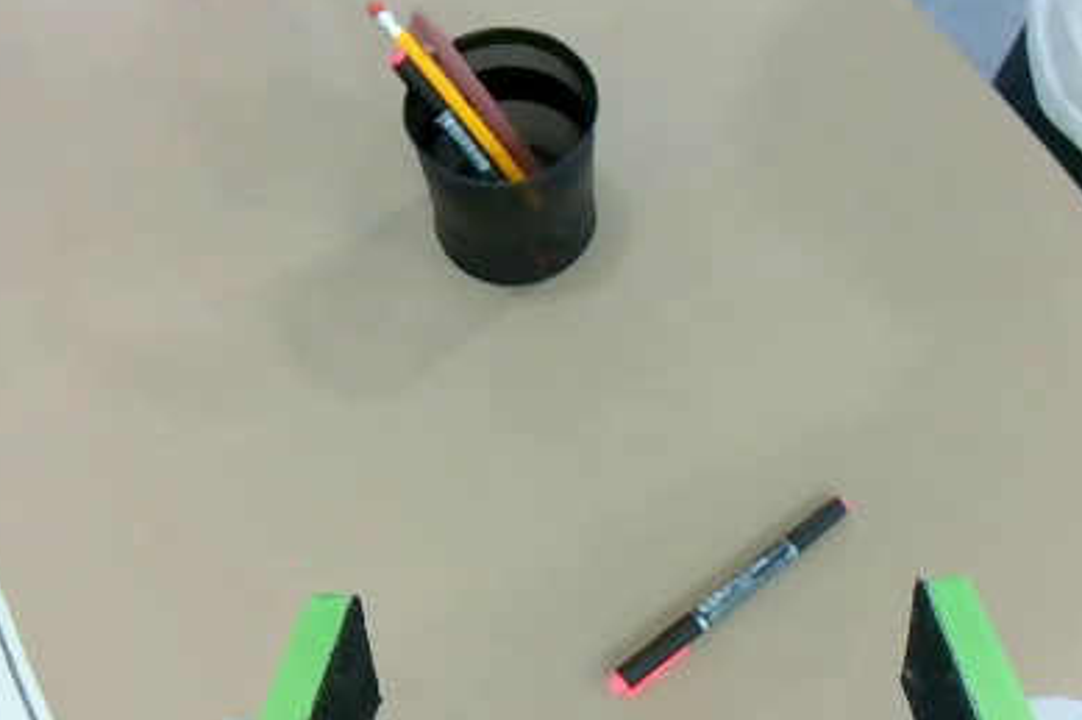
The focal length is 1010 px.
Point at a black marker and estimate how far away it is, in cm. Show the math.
Position in the image: (732, 596)
Opposite edges: (614, 689), (845, 505)
Size in the image = sqrt((845 - 614)^2 + (689 - 505)^2) = 295 px
Actual size ≈ 13.2 cm
Distance from the camera = focal length * actual size / size in the image = 1010 * 13.2 / 295 = 45.2 cm
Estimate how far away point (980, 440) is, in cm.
46.8
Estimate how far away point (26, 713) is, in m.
0.514
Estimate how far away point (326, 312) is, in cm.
48.4
